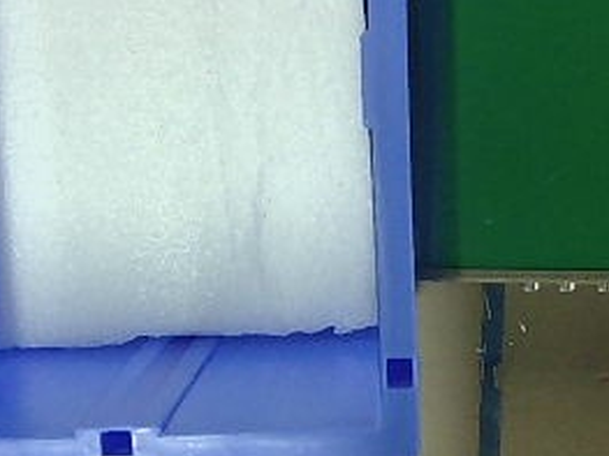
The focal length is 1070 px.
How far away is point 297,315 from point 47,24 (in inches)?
6.24

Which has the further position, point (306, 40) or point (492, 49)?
point (306, 40)

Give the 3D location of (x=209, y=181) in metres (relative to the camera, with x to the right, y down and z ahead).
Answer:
(-0.039, -0.019, 0.446)

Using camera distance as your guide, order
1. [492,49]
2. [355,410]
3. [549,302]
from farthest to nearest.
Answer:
1. [549,302]
2. [492,49]
3. [355,410]

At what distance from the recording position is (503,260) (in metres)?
0.407

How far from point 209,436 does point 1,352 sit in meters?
0.147

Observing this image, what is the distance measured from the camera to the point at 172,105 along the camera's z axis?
444 mm

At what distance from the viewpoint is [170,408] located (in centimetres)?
38.1

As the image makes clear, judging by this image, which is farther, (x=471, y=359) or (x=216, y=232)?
(x=471, y=359)

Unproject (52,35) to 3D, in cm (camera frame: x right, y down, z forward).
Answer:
(-10.4, -7.9, 44.4)

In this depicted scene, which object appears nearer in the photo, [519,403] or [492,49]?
[492,49]

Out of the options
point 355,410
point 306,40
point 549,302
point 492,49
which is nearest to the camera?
point 355,410

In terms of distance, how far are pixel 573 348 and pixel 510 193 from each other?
4.34 inches

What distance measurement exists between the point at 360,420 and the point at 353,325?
0.094 m

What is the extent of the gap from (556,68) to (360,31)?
0.271 ft

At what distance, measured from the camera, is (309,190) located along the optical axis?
1.458 feet

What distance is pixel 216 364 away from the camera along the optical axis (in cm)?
42.9

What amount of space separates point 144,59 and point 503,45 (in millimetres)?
146

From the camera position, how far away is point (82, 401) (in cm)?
39.6

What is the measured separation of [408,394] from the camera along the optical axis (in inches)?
13.61

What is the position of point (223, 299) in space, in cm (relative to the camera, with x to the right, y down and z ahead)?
(-3.4, 3.0, 45.3)

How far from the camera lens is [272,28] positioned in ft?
1.435

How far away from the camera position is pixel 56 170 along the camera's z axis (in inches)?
17.71
